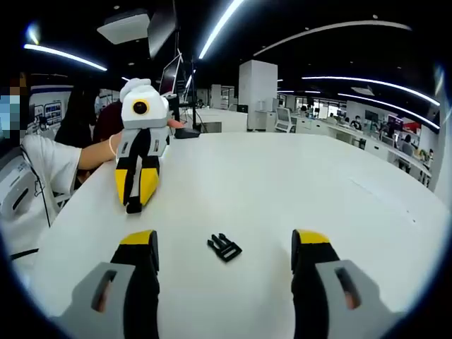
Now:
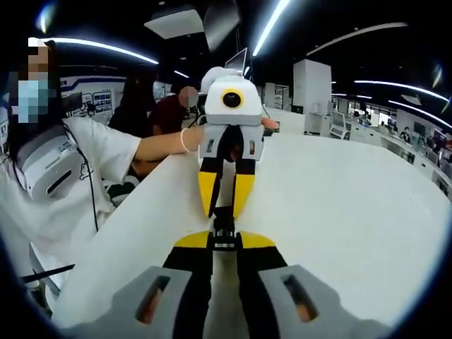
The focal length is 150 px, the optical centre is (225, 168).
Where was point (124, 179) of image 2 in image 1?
[71, 189]
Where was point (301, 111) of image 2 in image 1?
[246, 110]
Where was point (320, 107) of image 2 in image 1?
[265, 105]
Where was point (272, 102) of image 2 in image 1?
[218, 103]
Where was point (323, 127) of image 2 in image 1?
[268, 123]
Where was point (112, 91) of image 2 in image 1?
[62, 102]
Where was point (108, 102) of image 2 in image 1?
[58, 113]
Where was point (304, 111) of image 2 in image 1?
[249, 109]
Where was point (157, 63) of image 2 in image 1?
[106, 69]
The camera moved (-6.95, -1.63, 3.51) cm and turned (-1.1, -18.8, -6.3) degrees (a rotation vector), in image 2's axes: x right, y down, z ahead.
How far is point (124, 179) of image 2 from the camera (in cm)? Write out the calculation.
Match in image 1: (71, 189)
Lens distortion: too large to triangulate
Depth by eye ≈ 40.4 cm
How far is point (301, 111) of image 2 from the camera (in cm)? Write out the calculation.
Match in image 1: (246, 110)
Lens distortion: too large to triangulate
Depth by eye ≈ 417.9 cm
